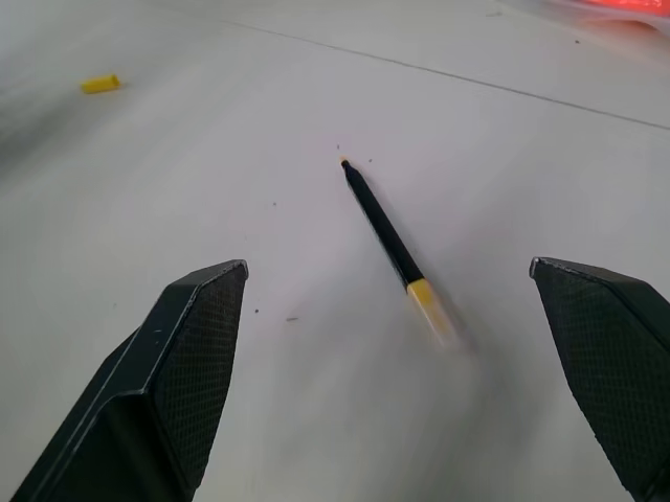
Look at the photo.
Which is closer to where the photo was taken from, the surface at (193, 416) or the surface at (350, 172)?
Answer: the surface at (193, 416)
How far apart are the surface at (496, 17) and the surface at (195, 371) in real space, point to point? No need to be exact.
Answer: 41 cm
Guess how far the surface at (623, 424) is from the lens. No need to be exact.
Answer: 7 cm
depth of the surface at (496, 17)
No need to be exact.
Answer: 36 cm
